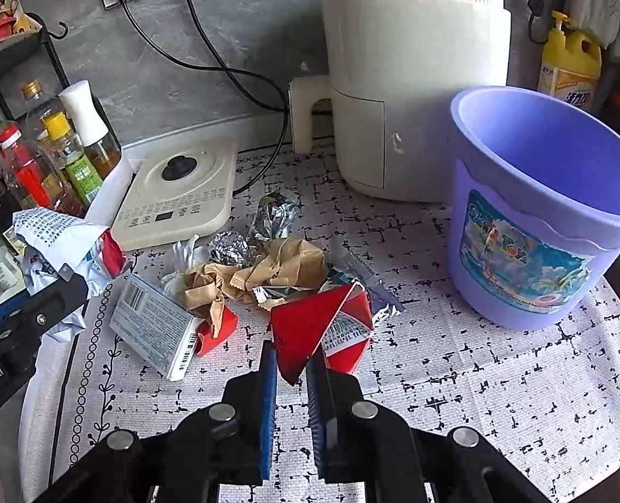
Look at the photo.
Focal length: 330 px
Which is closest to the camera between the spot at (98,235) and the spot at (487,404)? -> spot at (98,235)
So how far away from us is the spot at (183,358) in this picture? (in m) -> 0.263
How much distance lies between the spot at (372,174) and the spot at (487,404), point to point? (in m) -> 0.268
